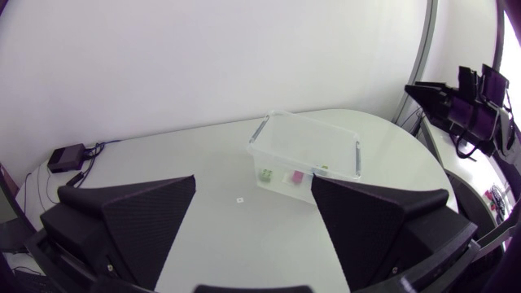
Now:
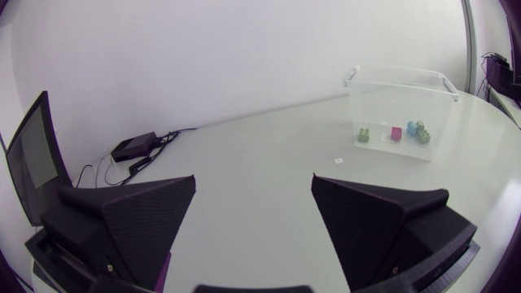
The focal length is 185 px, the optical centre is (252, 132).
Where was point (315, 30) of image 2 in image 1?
[242, 54]
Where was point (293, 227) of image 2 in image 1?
[203, 257]
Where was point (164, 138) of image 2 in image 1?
[93, 151]
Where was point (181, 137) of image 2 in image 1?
[106, 151]
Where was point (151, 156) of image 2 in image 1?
[83, 172]
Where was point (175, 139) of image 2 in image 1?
[102, 152]
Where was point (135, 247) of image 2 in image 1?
on the gripper
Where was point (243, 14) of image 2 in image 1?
[170, 32]
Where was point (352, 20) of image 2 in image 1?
[285, 46]
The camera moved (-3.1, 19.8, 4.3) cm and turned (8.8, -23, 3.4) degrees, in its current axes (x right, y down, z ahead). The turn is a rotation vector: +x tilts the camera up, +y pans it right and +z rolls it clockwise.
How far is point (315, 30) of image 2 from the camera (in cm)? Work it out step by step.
Same point in image 1: (242, 54)
Lens distortion: too large to triangulate
Depth by eye ≈ 60.1 cm
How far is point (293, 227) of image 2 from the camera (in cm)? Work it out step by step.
Same point in image 1: (203, 257)
Lens distortion: too large to triangulate
Depth by eye ≈ 28.8 cm
